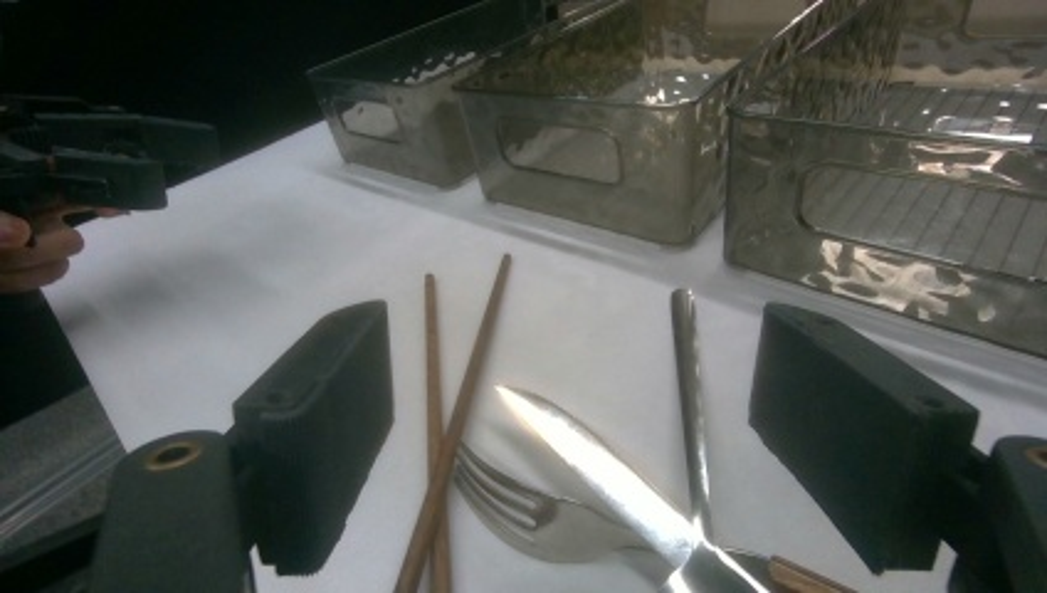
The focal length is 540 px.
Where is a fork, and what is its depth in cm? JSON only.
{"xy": [554, 527], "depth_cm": 17.4}
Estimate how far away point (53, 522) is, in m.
1.040
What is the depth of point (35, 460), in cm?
116.5
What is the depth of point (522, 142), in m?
0.305
